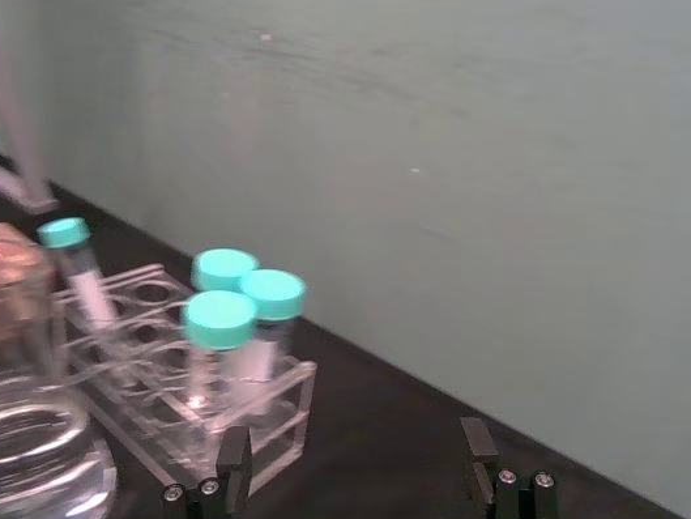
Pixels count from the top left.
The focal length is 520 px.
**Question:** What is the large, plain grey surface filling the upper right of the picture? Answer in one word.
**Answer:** wall

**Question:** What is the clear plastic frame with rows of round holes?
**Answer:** a test tube rack

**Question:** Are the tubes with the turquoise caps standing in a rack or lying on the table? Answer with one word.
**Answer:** rack

**Question:** Based on this photo, what's the distance between the flask at (4, 445) and the spot at (533, 59)?
**Answer:** 655 mm

